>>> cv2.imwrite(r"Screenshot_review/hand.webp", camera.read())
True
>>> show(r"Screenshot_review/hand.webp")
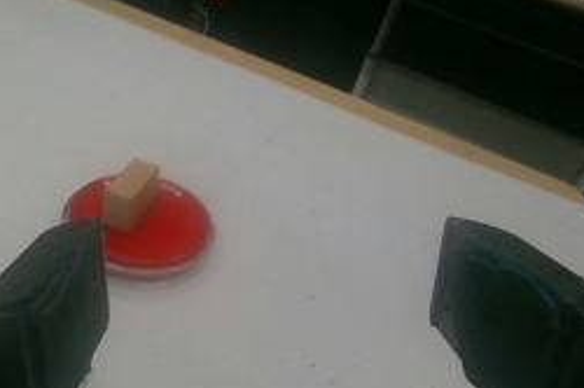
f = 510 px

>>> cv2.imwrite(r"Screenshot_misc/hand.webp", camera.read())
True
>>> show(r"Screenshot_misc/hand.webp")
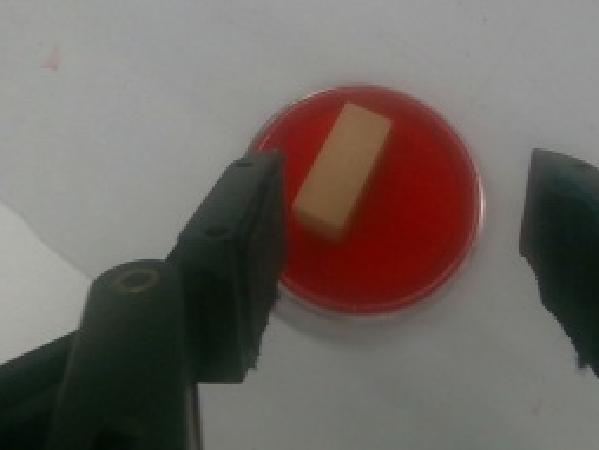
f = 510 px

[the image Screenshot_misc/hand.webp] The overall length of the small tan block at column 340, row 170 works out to 1.5 inches.
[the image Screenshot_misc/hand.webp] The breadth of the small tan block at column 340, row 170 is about 0.6 inches.
